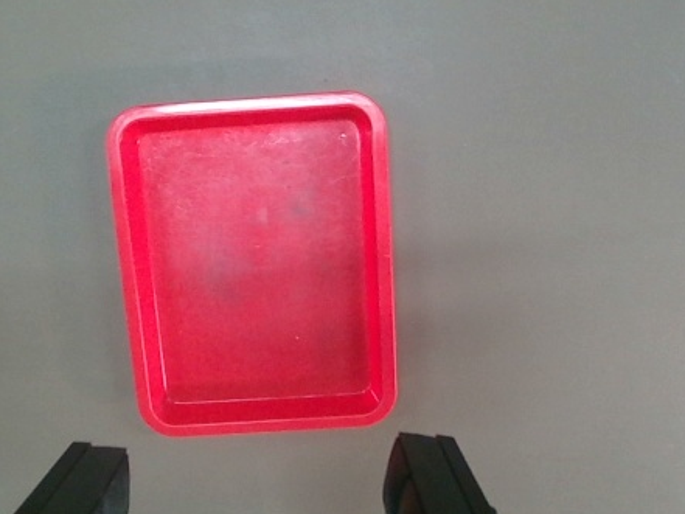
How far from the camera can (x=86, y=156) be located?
22.80 inches

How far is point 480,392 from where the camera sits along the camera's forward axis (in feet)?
2.123

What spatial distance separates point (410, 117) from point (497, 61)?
3.82 inches

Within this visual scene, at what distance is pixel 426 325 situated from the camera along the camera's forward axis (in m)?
0.630

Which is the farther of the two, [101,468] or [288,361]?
[288,361]

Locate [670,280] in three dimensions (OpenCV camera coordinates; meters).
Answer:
(0.334, 0.024, 0.635)

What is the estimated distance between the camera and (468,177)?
0.604 metres

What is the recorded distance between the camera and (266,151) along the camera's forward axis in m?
0.587

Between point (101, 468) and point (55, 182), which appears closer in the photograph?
point (101, 468)

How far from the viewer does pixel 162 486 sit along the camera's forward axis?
25.54 inches

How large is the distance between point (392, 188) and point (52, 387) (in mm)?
415

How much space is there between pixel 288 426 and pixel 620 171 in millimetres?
419

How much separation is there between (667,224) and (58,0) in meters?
0.636

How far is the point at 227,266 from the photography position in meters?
0.605

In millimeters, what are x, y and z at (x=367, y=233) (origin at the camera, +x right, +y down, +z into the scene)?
(24, -23, 603)

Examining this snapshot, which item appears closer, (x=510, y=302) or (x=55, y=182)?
(x=55, y=182)

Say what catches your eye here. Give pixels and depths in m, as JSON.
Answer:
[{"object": "red tray", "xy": [255, 266], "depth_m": 0.607}]

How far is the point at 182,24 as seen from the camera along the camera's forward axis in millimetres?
562
